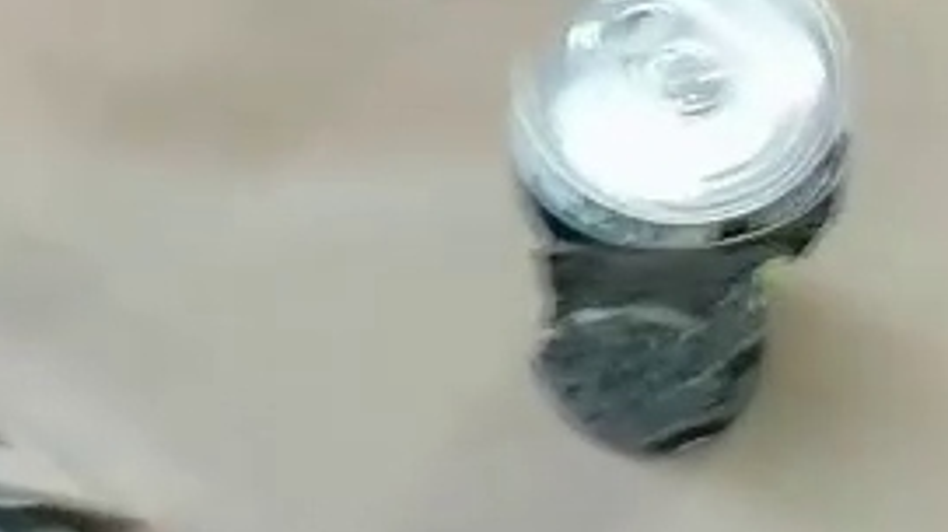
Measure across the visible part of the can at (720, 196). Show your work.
Physical size ≈ 5.3 cm
Edge pixels: (526, 196), (841, 196)
Size in pixels = 841 − 526 = 315 px
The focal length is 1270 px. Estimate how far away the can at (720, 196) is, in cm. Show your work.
Distance = focal length × physical size ÷ size in pixels = 1270 × 5.3 ÷ 315 = 21.4 cm
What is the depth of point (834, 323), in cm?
30.6
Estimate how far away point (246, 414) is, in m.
0.333
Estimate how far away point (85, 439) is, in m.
0.341
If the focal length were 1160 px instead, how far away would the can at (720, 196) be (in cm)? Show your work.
Distance = focal length × physical size ÷ size in pixels = 1160 × 5.3 ÷ 315 = 19.5 cm
